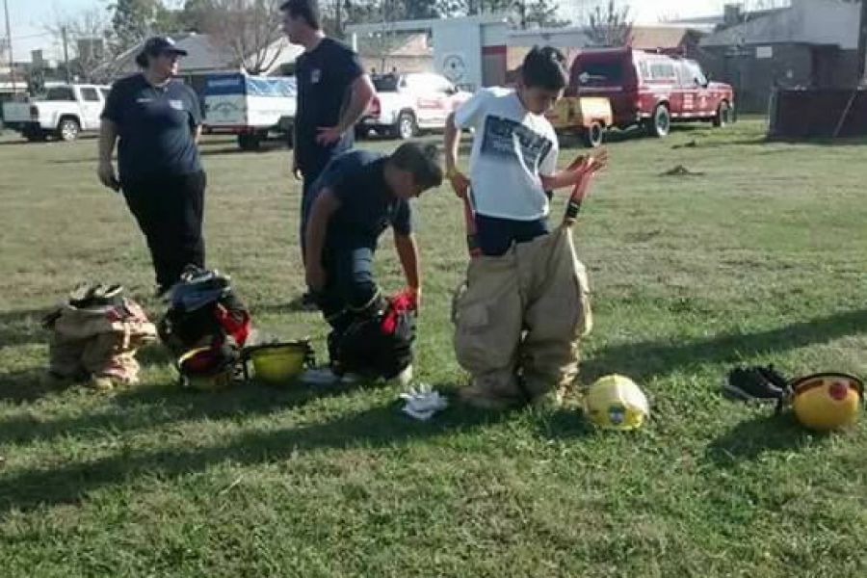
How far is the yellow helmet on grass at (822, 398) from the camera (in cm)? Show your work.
Edge pixels: (790, 401), (864, 401)
Actual span: about 28.8 cm
Span in the image = 864 - 790 = 74 px
Focal length: about 1090 px
Depth = focal length * actual span / span in the image = 1090 * 28.8 / 74 = 424.2 cm
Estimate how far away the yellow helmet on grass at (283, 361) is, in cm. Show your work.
Edge pixels: (242, 363), (315, 357)
Actual span: about 34.0 cm
Span in the image = sqrt((315 - 242)^2 + (363 - 357)^2) = 73 px
Depth = focal length * actual span / span in the image = 1090 * 34.0 / 73 = 507.7 cm
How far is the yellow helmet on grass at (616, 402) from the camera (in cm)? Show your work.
Edge pixels: (582, 402), (649, 402)
Actual span: about 26.6 cm
Span in the image = 649 - 582 = 67 px
Depth = focal length * actual span / span in the image = 1090 * 26.6 / 67 = 432.7 cm
